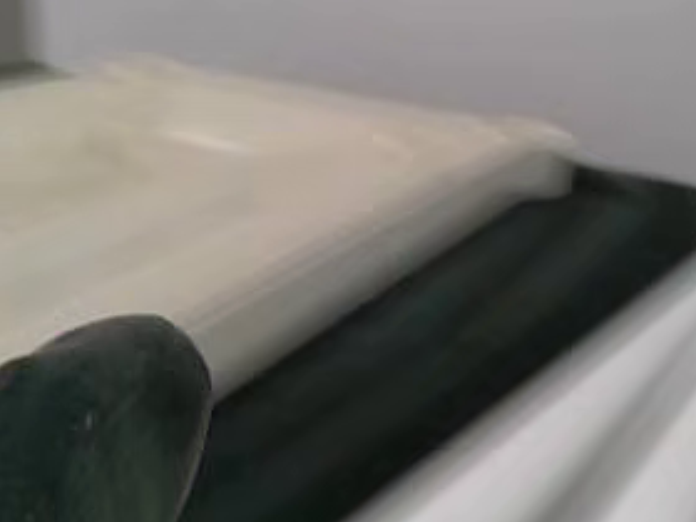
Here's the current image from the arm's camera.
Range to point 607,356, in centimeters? 36.4 centimeters
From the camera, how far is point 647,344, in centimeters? 37.9 centimeters
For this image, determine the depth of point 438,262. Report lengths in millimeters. 494 millimeters
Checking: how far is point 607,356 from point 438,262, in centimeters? 14.3 centimeters
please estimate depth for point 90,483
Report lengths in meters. 0.073 meters
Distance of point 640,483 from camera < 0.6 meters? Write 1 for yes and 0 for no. 1
